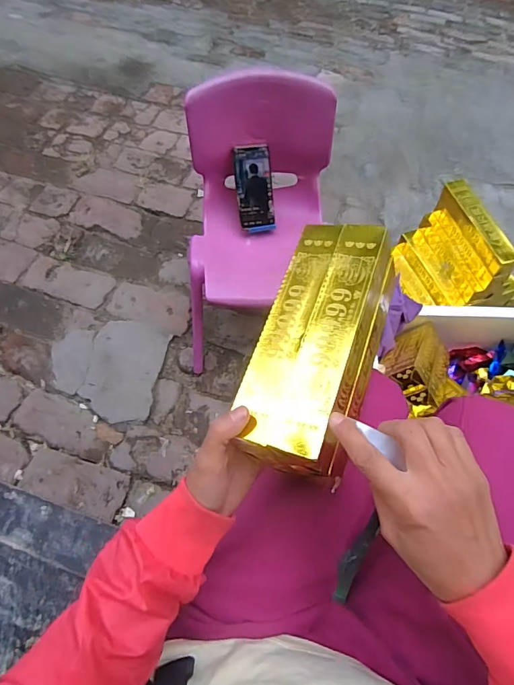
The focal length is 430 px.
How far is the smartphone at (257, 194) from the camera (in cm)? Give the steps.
Edge pixels: (249, 145), (258, 232)
Real span parallel to the image plane ≈ 17.9 cm
Apparent span = √((258 − 249)² + (232 − 145)²) = 87 px
Distance from the camera = focal length × real span / apparent span = 430 × 17.9 / 87 = 88.5 cm
